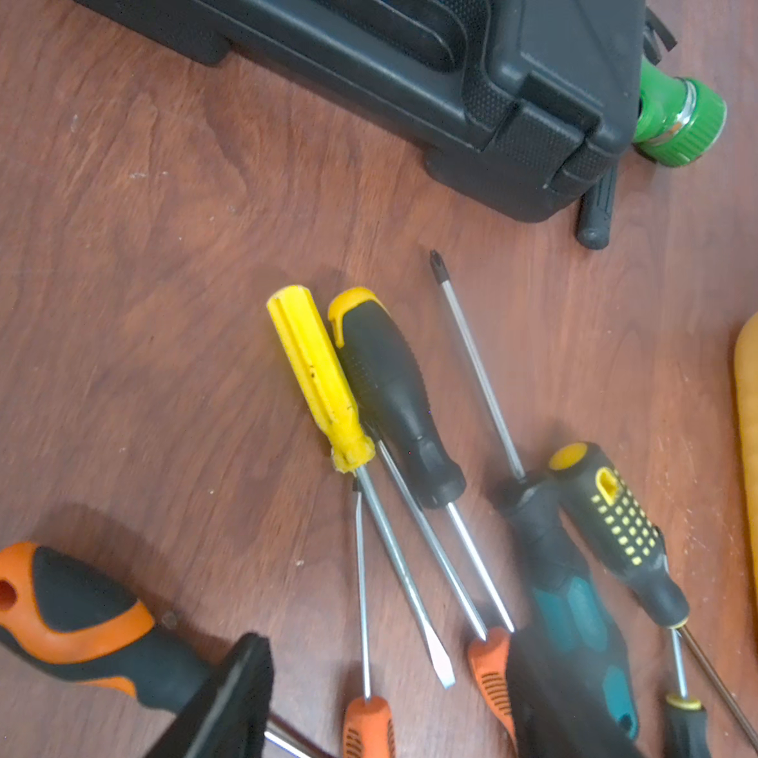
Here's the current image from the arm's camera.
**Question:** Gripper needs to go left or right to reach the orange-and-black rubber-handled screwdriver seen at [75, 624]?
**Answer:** It's left for the orange-and-black rubber-handled screwdriver seen at [75, 624].

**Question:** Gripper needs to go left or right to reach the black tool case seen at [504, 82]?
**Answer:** It's right for the black tool case seen at [504, 82].

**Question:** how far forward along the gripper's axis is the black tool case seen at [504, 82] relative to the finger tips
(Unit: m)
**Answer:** About 0.126 m.

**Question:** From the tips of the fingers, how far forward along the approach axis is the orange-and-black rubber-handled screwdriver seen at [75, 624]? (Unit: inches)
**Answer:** It's 0.7 in.

